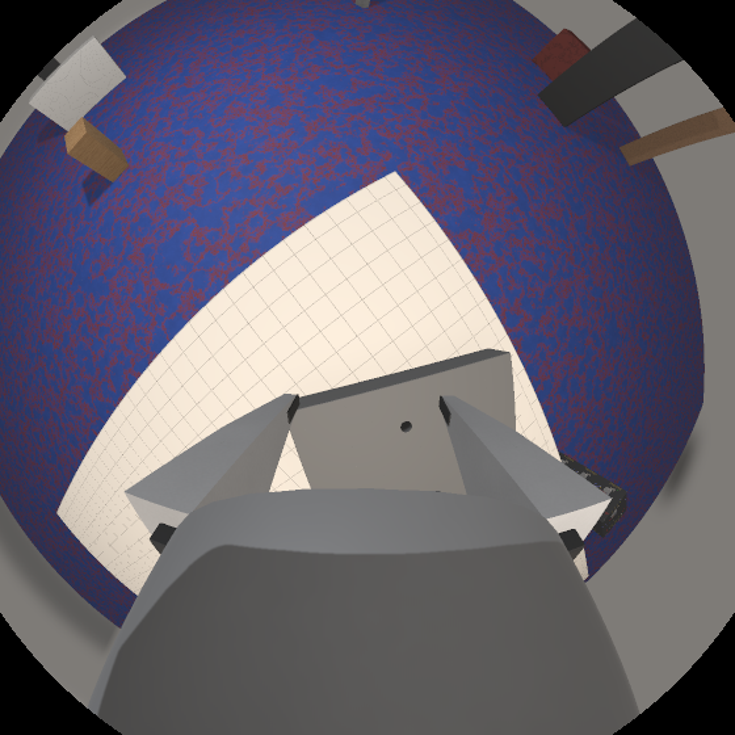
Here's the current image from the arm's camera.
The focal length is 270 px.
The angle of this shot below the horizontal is 78°.
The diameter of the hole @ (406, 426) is 1.0 cm.
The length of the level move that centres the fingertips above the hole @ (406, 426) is 6.6 cm.
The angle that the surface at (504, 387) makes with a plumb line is 90°.
